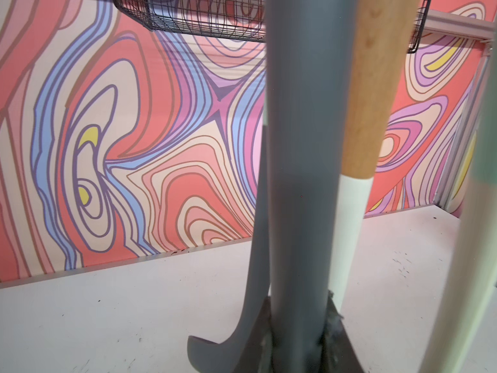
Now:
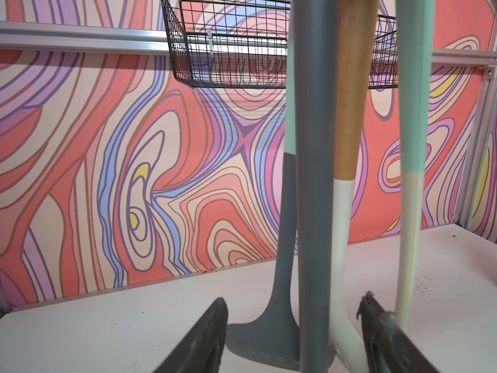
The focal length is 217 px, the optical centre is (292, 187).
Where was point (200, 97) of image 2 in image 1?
[163, 45]
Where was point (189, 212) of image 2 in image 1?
[154, 186]
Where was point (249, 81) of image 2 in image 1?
[225, 29]
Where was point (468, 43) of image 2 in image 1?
[473, 11]
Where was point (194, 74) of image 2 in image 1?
[152, 11]
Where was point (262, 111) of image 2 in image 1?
[241, 70]
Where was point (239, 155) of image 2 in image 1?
[213, 122]
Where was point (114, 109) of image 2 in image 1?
[43, 51]
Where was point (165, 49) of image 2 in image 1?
out of view
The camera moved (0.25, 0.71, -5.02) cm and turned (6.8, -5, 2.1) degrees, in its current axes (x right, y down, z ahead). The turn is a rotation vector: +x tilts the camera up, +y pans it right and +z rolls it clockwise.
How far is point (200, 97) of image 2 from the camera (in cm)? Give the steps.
Same point in image 1: (163, 45)
Lens distortion: small, but non-square pixels can throw off triangulation
Depth ~ 45.6 cm
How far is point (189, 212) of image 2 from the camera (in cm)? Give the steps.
Same point in image 1: (154, 186)
Lens distortion: small
Corrected for the turn = (154, 186) rotated by (-6.8, 5, -2.1) degrees = (179, 216)
Disparity in x = 179 - 189 = -10 px
Pixels from centre = 179 - 292 = -113 px
Depth = (focal length * move right - pixels from centre * move ahead) / disparity = (217 * 0.25 - (-113) * (-5.02)) / (-10) = (54.25 - 567.26) / (-10) = -513.01 / (-10) = 51.3 cm
